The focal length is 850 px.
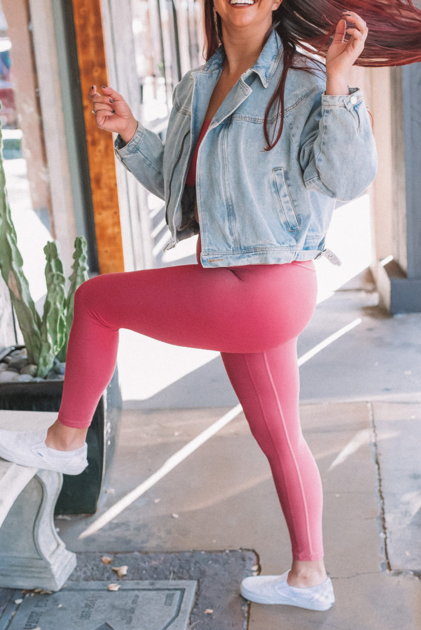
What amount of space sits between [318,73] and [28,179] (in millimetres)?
2939

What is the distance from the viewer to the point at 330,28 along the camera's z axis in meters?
2.05

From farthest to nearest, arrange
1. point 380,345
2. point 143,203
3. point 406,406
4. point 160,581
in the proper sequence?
1. point 143,203
2. point 380,345
3. point 406,406
4. point 160,581

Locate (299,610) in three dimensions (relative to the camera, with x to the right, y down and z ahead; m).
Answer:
(0.25, 0.83, 2.43)

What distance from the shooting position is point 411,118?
4.93 metres

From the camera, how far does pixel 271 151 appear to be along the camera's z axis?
1934 millimetres

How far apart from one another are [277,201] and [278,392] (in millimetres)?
549

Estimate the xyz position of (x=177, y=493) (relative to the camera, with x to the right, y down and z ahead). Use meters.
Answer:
(-0.12, 0.65, 3.14)

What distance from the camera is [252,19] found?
1978mm

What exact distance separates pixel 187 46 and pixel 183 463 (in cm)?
1090

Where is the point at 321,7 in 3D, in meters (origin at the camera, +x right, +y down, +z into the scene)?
(0.27, -0.75, 2.02)

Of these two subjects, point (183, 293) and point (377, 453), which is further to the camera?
point (377, 453)

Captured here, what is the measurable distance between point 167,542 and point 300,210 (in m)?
1.36

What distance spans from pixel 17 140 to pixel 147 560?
2.66m

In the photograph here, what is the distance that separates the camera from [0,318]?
341 cm

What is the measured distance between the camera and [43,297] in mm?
4628

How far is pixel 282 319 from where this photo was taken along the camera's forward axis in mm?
2013

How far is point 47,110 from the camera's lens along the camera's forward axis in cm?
488

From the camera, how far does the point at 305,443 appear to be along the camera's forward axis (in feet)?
7.55

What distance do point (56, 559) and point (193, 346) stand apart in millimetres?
957

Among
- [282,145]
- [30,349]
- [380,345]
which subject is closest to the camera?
[282,145]

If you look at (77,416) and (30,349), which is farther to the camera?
(30,349)

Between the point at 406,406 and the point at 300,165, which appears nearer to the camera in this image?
the point at 300,165
